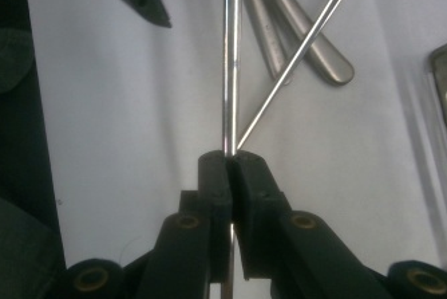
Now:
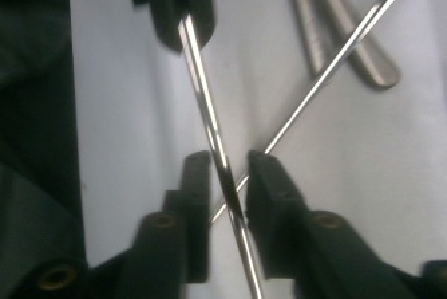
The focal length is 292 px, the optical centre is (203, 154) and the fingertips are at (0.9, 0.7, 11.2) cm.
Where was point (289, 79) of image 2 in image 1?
[251, 82]
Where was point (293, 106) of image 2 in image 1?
[257, 106]
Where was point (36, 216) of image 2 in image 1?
[15, 234]
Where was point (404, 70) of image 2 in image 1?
[358, 66]
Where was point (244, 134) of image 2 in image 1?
[212, 137]
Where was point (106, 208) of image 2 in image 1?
[83, 220]
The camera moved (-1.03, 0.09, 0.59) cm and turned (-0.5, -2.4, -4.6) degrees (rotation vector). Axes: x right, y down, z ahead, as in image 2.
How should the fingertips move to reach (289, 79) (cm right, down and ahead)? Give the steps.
In image 1: (251, 82)
Lens distortion: small
Corrected for the turn = (251, 82) rotated by (0.5, 2.4, 4.6) degrees = (270, 83)
Parallax in x = 270 - 289 = -19 px
Pixels from centre = 270 - 203 = 67 px
Depth = (focal length · move right - pixels from centre · move ahead) / parallax = (292 · (-1.03) - 67 · 0.59) / (-19) = (-300.76 - 39.53) / (-19) = -340.29 / (-19) = 17.9 cm
Right of the camera = (x - centre x) · depth / focal length = (289 - 203) · 17.9 / 292 = 5.3 cm
Down from the camera = (y - centre y) · depth / focal length = (79 - 154) · 17.9 / 292 = -4.6 cm
Offset = (right, down, depth) - fingertips = (5.3, -4.6, 17.9) - (0.9, 0.7, 11.2) = (4.4, -5.3, 6.7) cm
Between the fingers? no
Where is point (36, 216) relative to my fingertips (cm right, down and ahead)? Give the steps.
In image 1: (15, 234)
Lens distortion: small
Corrected for the turn = (15, 234) rotated by (0.5, 2.4, 4.6) degrees = (27, 215)
Parallax in x = 27 - 36 = -9 px, too small to triangulate
Estimated depth ≈ 20.8 cm
Right of the camera = (x - centre x) · depth / focal length = (36 - 203) · 20.8 / 292 = -11.9 cm
Down from the camera = (y - centre y) · depth / focal length = (216 - 154) · 20.8 / 292 = 4.4 cm
Offset = (right, down, depth) - fingertips = (-11.9, 4.4, 20.8) - (0.9, 0.7, 11.2) = (-12.8, 3.7, 9.6) cm
Between the fingers? no
